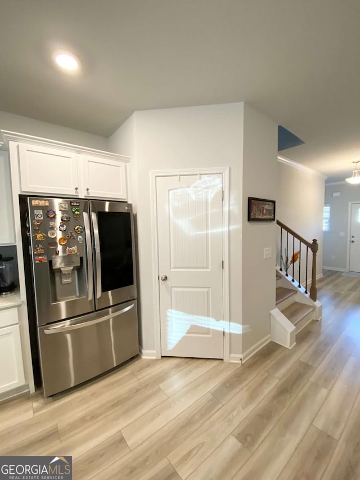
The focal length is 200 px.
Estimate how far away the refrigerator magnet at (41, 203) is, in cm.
163.6
